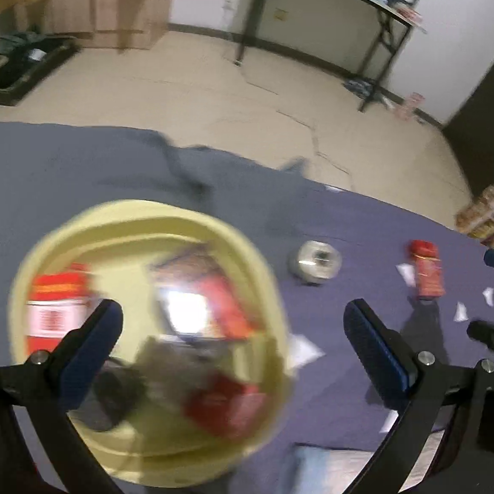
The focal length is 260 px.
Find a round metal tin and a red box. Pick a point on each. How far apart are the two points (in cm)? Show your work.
Round metal tin: at (314, 261), depth: about 27.7 cm
Red box: at (426, 270), depth: about 29.8 cm
Offset in the image plane: about 19.5 cm
Depth offset = 29.8 - 27.7 = 2.1 cm
Distance = sqrt(offset in the image plane^2 + depth offset^2) = sqrt(19.5^2 + 2.1^2) = 19.6 cm
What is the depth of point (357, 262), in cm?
31.5
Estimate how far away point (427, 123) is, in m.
1.618
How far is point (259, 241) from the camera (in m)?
0.289
